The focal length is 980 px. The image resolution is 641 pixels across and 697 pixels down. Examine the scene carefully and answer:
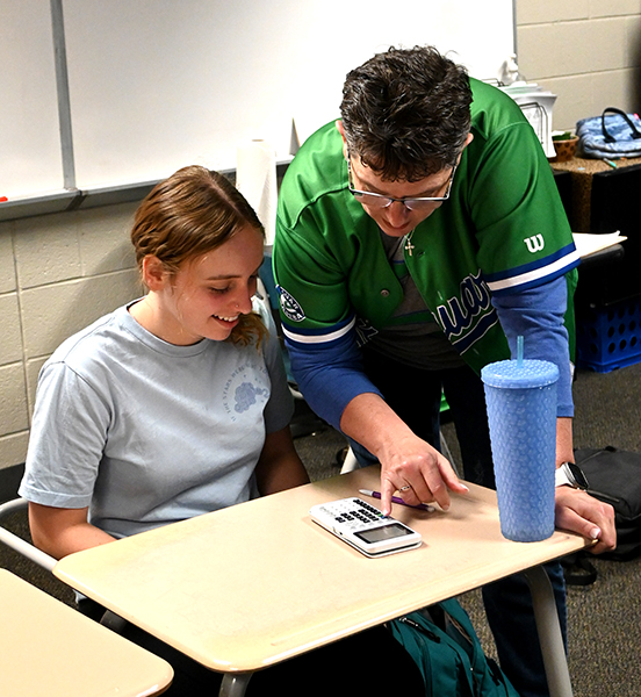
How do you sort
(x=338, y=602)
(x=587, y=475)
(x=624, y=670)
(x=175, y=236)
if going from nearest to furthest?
(x=338, y=602), (x=175, y=236), (x=624, y=670), (x=587, y=475)

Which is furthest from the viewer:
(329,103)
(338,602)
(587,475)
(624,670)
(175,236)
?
(329,103)

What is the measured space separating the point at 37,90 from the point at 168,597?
2017mm

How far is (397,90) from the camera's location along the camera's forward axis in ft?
3.97

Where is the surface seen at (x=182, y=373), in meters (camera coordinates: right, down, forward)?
(-0.21, 0.04, 1.53)

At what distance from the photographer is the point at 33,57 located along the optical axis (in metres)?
2.73

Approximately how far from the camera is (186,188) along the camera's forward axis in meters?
1.52

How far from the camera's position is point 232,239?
4.92 feet

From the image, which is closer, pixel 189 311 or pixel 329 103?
pixel 189 311

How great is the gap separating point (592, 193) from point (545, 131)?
0.30 meters

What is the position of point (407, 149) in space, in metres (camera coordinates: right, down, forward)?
(0.11, -0.24, 1.20)

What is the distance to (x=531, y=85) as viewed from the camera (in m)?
3.74

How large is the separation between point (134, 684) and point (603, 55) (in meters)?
4.10

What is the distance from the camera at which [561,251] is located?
1416mm

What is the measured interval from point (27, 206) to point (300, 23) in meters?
1.16

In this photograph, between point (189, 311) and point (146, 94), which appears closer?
point (189, 311)

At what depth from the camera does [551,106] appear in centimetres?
379

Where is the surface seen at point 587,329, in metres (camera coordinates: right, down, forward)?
(1.09, -0.08, 4.01)

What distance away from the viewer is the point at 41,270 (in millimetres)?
2943

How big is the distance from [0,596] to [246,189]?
204 cm

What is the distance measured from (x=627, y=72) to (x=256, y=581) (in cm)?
396

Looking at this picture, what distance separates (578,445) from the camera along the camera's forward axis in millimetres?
3273

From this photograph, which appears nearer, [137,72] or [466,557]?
[466,557]
